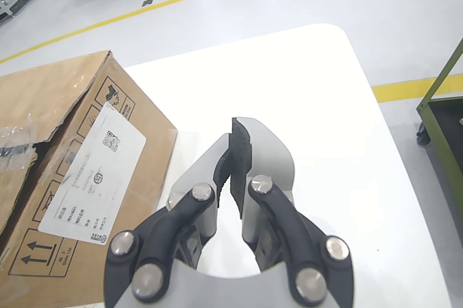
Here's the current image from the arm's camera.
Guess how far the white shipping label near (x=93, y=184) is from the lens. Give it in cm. 21.2 cm.
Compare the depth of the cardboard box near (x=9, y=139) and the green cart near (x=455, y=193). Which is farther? The green cart.
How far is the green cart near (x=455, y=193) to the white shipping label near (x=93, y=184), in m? 0.917 m.
